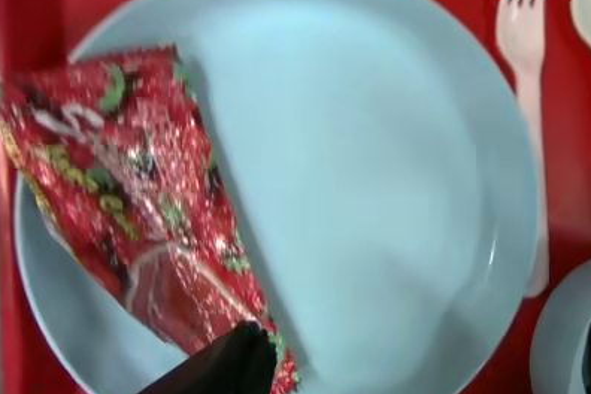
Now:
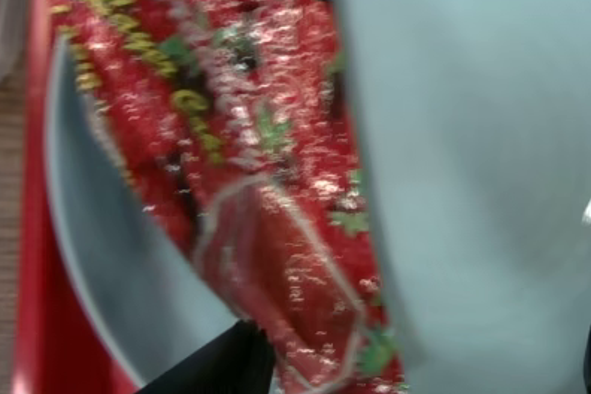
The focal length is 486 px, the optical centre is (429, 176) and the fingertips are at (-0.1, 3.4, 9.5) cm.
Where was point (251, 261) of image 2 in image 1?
[169, 301]
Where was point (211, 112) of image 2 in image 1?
[127, 208]
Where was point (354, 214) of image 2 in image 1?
[240, 258]
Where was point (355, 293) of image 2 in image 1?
[250, 312]
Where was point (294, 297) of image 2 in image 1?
[205, 322]
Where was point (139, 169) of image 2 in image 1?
[82, 252]
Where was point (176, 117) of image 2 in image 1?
[104, 215]
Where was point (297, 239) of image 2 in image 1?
[201, 282]
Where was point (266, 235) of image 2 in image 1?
[178, 282]
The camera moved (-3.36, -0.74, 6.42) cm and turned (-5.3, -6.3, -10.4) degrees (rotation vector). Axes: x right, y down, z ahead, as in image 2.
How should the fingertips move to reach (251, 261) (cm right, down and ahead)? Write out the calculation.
Same point in image 1: (169, 301)
Lens distortion: small
Corrected for the turn = (169, 301) rotated by (5.3, 6.3, 10.4) degrees = (224, 208)
Shift in y = 208 - 261 = -53 px
Pixels from centre = 208 - 176 = 32 px
Depth = (focal length * move down - pixels from centre * move ahead) / shift = (486 * (-0.74) - 32 * 6.42) / (-53) = (-359.64 - 205.44) / (-53) = -565.08 / (-53) = 10.7 cm
Right of the camera = (x - centre x) * depth / focal length = (251 - 429) * 10.7 / 486 = -3.9 cm
Down from the camera = (y - centre y) * depth / focal length = (261 - 176) * 10.7 / 486 = 1.9 cm
From the fingertips = (right, down, depth) - fingertips = (-3.9, 1.9, 10.7) - (-0.1, 3.4, 9.5) = (-3.8, -1.5, 1.2) cm
If I closed now, would that point be between the fingertips? no
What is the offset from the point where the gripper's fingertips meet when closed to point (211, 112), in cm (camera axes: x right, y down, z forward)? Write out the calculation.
Same point in image 1: (127, 208)
Lens distortion: small, but the parallax is too slight for a reliable depth
Estimated depth: about 10.1 cm
Right of the camera = (x - centre x) * depth / focal length = (211 - 429) * 10.1 / 486 = -4.5 cm
Down from the camera = (y - centre y) * depth / focal length = (112 - 176) * 10.1 / 486 = -1.3 cm
From the fingertips = (right, down, depth) - fingertips = (-4.5, -1.3, 10.1) - (-0.1, 3.4, 9.5) = (-4.4, -4.7, 0.6) cm
If I closed now, would that point be between the fingertips? no
